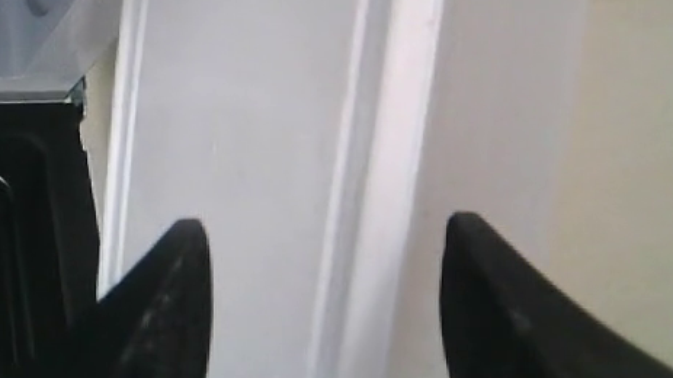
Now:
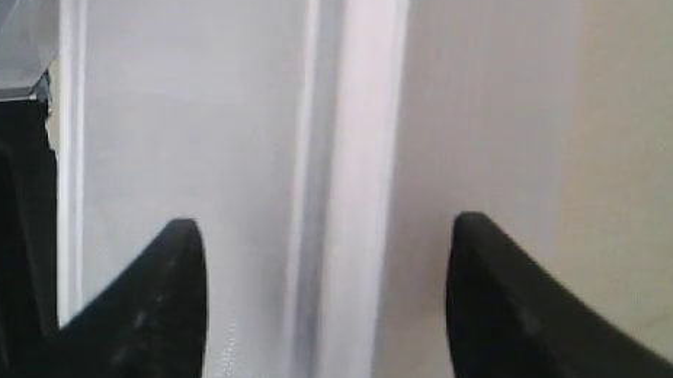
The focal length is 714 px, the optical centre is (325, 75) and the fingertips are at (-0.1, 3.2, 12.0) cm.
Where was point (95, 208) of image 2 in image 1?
[141, 197]
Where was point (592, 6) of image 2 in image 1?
[590, 43]
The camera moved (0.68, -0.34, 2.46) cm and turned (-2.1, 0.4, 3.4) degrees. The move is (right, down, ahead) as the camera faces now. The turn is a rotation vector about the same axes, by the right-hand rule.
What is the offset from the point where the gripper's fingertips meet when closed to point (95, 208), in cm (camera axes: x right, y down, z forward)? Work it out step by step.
In image 1: (141, 197)
Lens distortion: small
Corrected for the turn = (141, 197) rotated by (2.1, -0.4, -3.4) degrees = (144, 181)
Disparity in x = 144 - 95 = 49 px
Pixels from centre = 144 - 325 = -181 px
Depth = (focal length * move right - pixels from centre * move ahead) / disparity = (714 * 0.68 - (-181) * 2.46) / 49 = (485.52 - (-445.26)) / 49 = 930.78 / 49 = 19.0 cm
Right of the camera = (x - centre x) * depth / focal length = (95 - 325) * 19.0 / 714 = -6.1 cm
Down from the camera = (y - centre y) * depth / focal length = (208 - 75) * 19.0 / 714 = 3.5 cm
Offset = (right, down, depth) - fingertips = (-6.1, 3.5, 19.0) - (-0.1, 3.2, 12.0) = (-6.0, 0.3, 7.0) cm
Between the fingers? no
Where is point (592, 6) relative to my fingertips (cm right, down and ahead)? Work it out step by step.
In image 1: (590, 43)
Lens distortion: small
Corrected for the turn = (590, 43) rotated by (2.1, -0.4, -3.4) degrees = (582, 1)
Disparity in x = 582 - 592 = -10 px
Pixels from centre = 582 - 325 = 257 px
Depth = (focal length * move right - pixels from centre * move ahead) / disparity = (714 * 0.68 - 257 * 2.46) / (-10) = (485.52 - 632.22) / (-10) = -146.7 / (-10) = 14.7 cm
Right of the camera = (x - centre x) * depth / focal length = (592 - 325) * 14.7 / 714 = 5.5 cm
Down from the camera = (y - centre y) * depth / focal length = (6 - 75) * 14.7 / 714 = -1.4 cm
Offset = (right, down, depth) - fingertips = (5.5, -1.4, 14.7) - (-0.1, 3.2, 12.0) = (5.6, -4.6, 2.7) cm
Between the fingers? no
